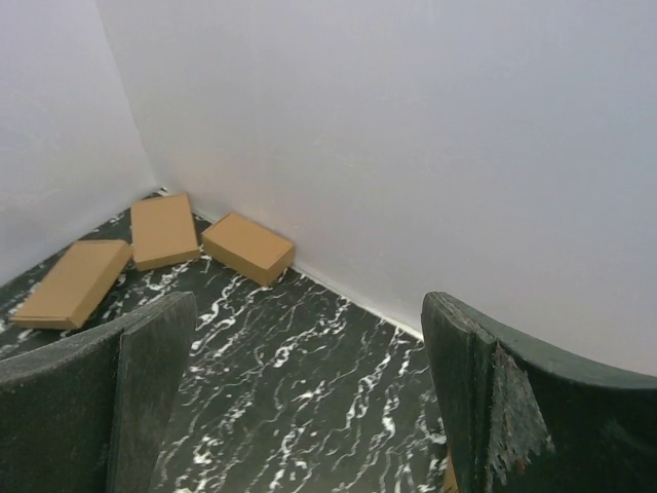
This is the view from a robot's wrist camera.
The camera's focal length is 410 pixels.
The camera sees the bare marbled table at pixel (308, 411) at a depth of 66 cm.
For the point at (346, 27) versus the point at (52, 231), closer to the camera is the point at (346, 27).
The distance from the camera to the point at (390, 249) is 72 cm.
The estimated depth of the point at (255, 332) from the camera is 76 cm.
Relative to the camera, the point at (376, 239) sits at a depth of 73 cm.
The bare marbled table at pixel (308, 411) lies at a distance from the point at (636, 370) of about 50 cm.
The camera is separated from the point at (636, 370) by 58 cm.
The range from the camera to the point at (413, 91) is 54 cm.
